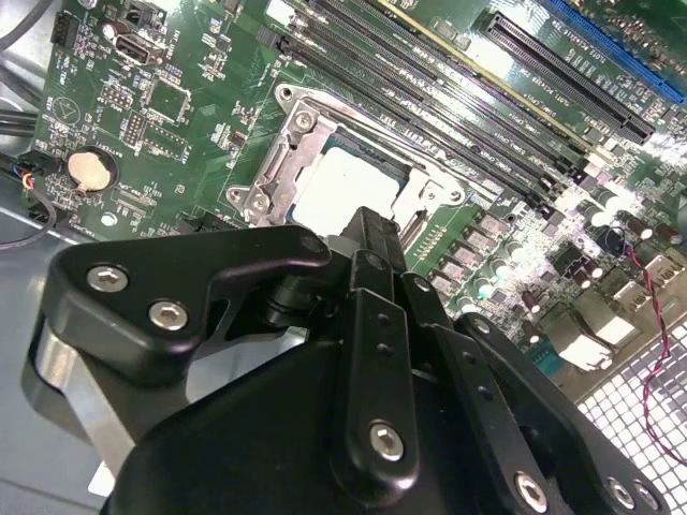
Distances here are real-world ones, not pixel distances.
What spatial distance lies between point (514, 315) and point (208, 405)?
22.4 centimetres

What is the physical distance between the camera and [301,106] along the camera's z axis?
0.625ft

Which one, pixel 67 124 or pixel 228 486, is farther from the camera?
pixel 67 124

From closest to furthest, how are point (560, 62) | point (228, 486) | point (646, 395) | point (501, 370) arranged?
1. point (228, 486)
2. point (501, 370)
3. point (560, 62)
4. point (646, 395)

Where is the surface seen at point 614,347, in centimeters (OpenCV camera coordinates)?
(14.5, 4.9, 22.4)

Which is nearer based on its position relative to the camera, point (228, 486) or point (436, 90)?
point (228, 486)

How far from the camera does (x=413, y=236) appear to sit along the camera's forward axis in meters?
0.218

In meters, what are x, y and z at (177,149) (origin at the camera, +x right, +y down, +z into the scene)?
(-0.080, -0.051, 0.206)

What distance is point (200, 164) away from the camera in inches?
8.23

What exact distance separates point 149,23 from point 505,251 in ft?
0.661

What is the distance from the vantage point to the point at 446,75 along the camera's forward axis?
18.5cm

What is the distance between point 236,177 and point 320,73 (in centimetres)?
6.5

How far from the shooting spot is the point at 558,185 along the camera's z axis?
0.196 m

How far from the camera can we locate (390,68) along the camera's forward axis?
0.184 m

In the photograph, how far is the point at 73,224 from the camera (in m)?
0.227

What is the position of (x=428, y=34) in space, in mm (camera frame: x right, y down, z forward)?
(37, -93, 178)

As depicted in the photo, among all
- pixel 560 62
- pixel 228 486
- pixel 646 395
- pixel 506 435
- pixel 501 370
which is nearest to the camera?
pixel 228 486

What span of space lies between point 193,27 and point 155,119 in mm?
46

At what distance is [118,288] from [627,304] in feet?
0.807

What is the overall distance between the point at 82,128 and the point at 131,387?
0.182 meters

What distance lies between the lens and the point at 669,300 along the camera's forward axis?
21.1cm

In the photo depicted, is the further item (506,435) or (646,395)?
(646,395)

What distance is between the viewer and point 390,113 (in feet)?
0.632
